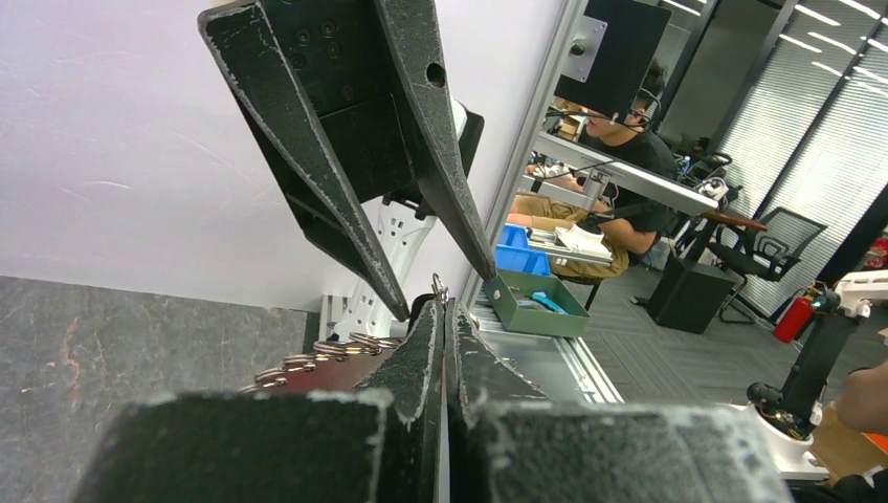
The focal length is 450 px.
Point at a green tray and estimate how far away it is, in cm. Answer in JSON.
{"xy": [523, 320], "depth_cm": 98.7}
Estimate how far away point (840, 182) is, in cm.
356.7
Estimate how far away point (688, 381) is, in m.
2.574
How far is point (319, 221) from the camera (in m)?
0.204
